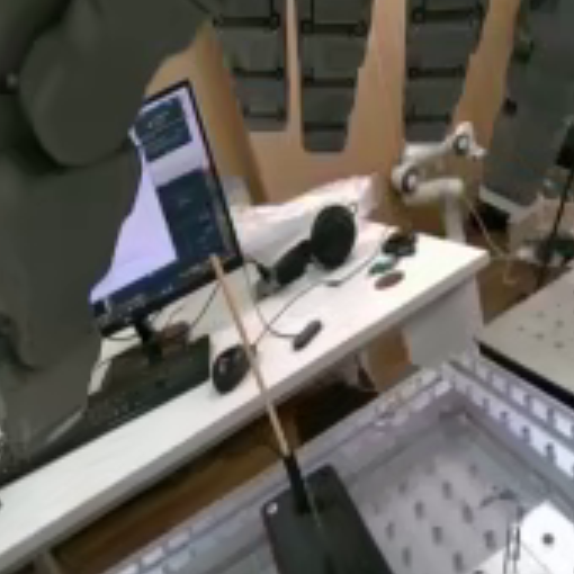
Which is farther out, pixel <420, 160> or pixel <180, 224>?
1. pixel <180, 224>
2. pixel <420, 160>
2
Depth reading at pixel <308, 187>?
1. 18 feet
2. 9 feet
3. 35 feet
2
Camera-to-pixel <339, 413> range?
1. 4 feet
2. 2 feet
1
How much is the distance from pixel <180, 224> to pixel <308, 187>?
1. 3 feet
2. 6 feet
2
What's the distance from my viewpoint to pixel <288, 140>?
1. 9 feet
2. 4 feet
1
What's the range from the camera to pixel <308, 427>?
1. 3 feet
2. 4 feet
2
